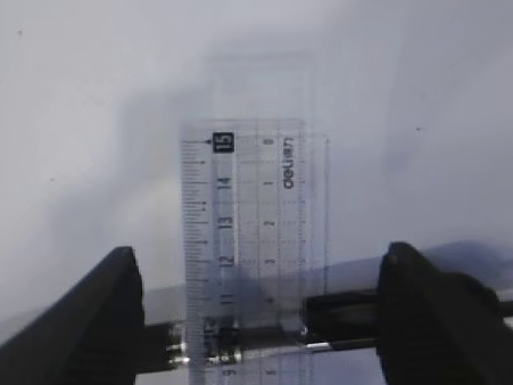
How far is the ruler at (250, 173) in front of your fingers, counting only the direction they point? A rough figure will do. 1 inch
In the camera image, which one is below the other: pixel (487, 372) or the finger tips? pixel (487, 372)
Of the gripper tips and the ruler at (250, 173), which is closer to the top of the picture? the ruler at (250, 173)
